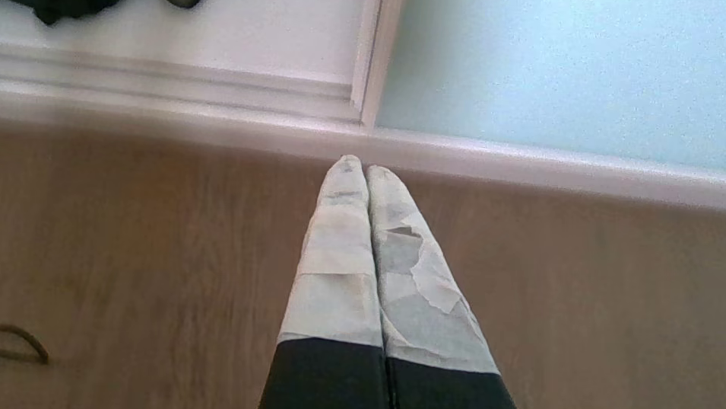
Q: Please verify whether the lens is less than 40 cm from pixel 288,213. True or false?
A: False
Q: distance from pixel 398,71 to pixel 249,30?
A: Approx. 32.6 cm
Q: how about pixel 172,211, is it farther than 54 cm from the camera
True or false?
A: True
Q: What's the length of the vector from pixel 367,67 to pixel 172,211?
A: Approx. 37.9 cm
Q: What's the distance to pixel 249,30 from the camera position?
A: Approx. 82.3 cm
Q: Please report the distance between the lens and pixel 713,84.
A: Approx. 64.8 cm
